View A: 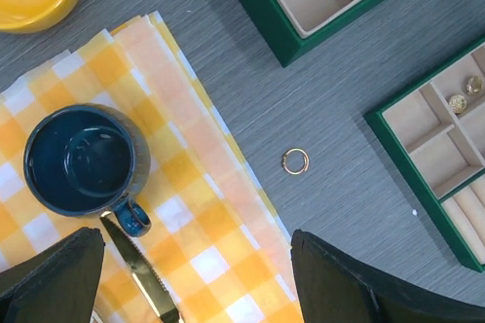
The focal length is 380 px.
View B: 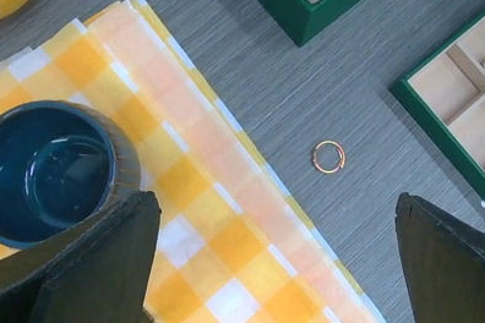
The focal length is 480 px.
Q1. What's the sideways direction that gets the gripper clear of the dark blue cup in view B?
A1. Right.

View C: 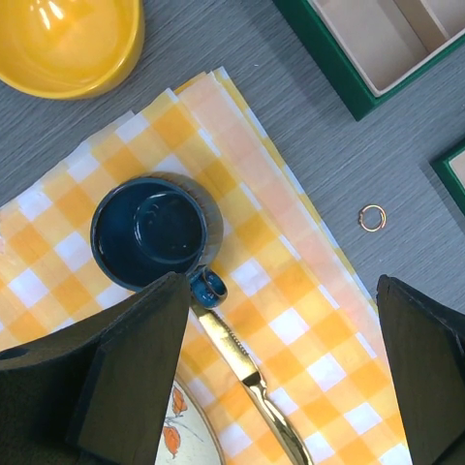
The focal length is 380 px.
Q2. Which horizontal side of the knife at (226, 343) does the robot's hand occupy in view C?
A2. Right.

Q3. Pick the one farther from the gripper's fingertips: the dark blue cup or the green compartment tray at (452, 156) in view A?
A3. The green compartment tray.

